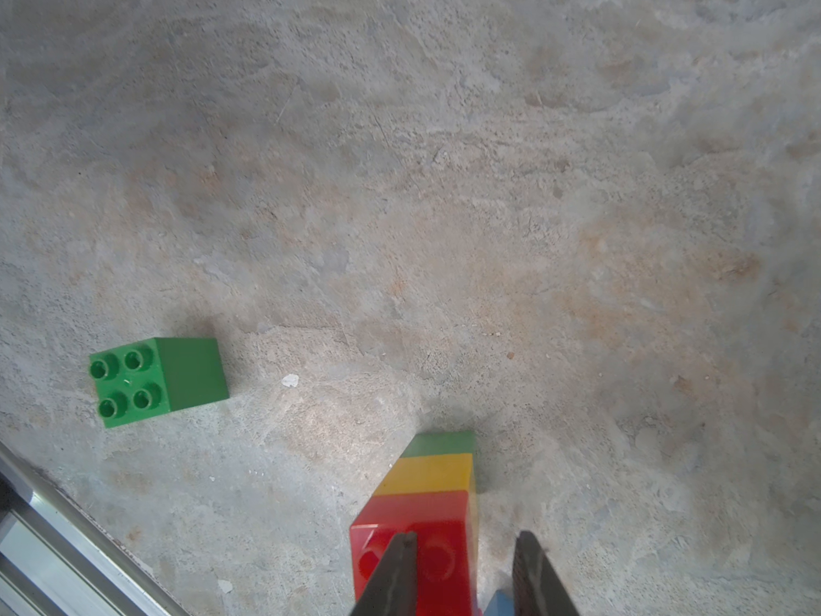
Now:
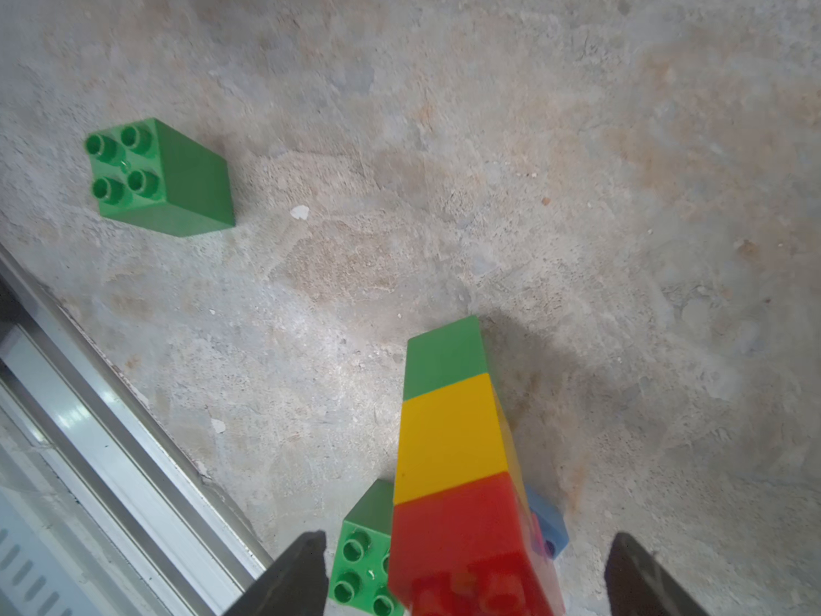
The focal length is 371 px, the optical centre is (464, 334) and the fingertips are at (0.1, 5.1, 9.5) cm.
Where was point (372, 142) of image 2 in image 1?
[352, 314]
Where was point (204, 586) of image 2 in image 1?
out of view
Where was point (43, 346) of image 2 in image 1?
[40, 529]
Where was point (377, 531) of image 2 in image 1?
out of view
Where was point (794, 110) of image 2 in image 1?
[703, 269]
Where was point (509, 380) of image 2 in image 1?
[495, 514]
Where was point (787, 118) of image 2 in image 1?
[698, 275]
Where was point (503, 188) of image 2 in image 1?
[472, 347]
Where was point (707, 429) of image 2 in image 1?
[668, 538]
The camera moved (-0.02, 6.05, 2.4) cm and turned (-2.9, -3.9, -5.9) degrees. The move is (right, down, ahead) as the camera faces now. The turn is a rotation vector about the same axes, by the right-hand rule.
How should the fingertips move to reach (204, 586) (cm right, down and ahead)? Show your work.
Same point in image 1: out of view, so can't triangulate
Estimated depth ≈ 19.4 cm
Right of the camera ≈ -13.6 cm
Down from the camera ≈ 12.2 cm
Offset = (right, down, depth) − fingertips = (-13.6, 12.2, 19.4) − (0.1, 5.1, 9.5) = (-13.7, 7.1, 9.9) cm
Between the fingers? no
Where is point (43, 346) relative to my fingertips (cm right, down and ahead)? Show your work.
Same point in image 1: (40, 529)
Lens distortion: small, but non-square pixels can throw off triangulation
Estimated depth ≈ 20.1 cm
Right of the camera ≈ -22.9 cm
Down from the camera ≈ 0.5 cm
Offset = (right, down, depth) − fingertips = (-22.9, 0.5, 20.1) − (0.1, 5.1, 9.5) = (-23.0, -4.6, 10.6) cm
Between the fingers? no
